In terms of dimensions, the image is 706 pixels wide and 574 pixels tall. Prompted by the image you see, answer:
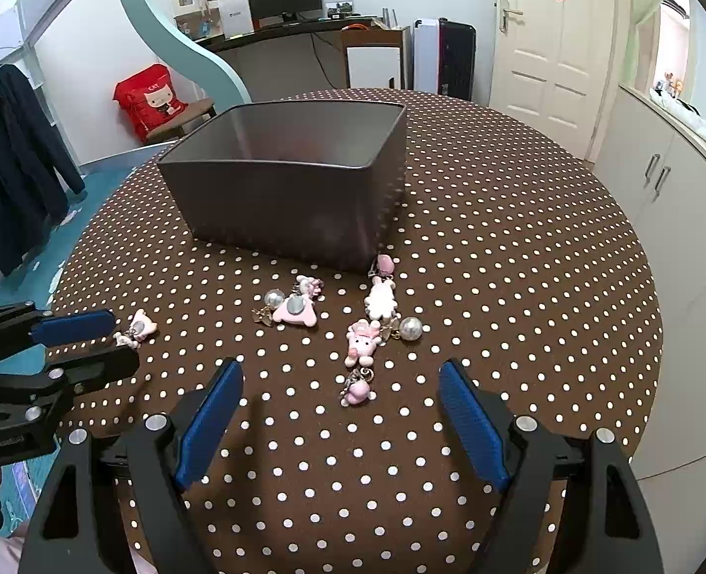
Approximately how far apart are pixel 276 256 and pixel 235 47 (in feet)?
6.41

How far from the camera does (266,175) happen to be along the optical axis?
0.13 m

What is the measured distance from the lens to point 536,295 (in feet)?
0.51

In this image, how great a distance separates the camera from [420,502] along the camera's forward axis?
0.10m

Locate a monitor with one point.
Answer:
[287,16]

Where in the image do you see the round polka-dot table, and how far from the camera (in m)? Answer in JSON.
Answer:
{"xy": [513, 257], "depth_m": 0.173}

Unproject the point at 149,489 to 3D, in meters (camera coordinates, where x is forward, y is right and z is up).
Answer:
(0.044, -0.044, -0.045)

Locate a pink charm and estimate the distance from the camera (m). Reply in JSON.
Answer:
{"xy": [137, 329], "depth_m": 0.148}

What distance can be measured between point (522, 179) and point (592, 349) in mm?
163

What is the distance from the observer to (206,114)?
4.562 ft

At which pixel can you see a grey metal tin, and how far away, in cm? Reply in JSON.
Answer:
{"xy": [292, 189], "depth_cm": 13.7}

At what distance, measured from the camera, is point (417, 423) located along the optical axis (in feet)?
0.39

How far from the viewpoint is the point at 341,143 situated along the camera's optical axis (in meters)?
0.21

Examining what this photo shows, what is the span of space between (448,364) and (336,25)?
171.9 centimetres

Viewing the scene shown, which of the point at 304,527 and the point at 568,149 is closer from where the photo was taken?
the point at 304,527

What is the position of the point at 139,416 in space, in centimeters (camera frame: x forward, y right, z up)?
(12.1, -11.1, -6.9)

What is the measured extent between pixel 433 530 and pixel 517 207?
0.705ft

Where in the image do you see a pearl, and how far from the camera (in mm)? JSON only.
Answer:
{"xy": [411, 328], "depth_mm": 139}

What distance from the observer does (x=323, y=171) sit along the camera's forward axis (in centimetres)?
12.4

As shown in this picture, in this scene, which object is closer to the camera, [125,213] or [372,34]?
[125,213]

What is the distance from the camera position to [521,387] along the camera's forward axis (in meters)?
0.12

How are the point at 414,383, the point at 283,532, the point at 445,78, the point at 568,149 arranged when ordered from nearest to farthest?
the point at 283,532 < the point at 414,383 < the point at 445,78 < the point at 568,149
